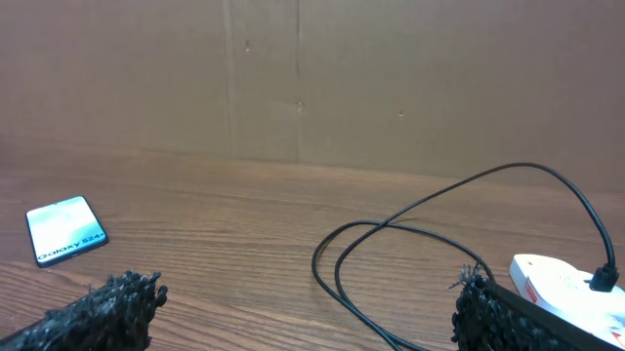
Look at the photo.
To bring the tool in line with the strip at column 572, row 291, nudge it right.
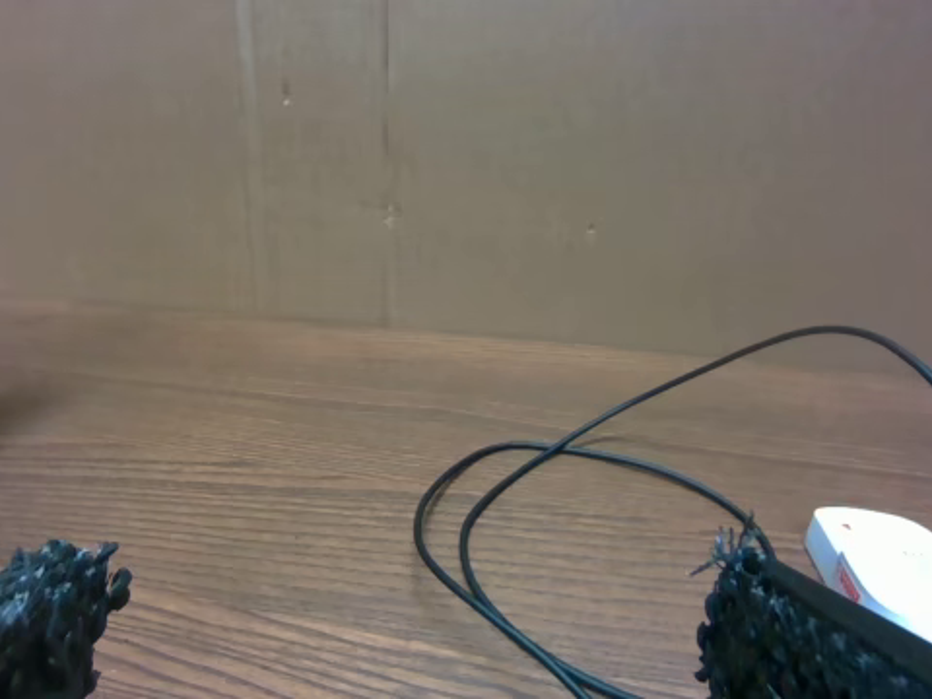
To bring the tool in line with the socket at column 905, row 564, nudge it right.
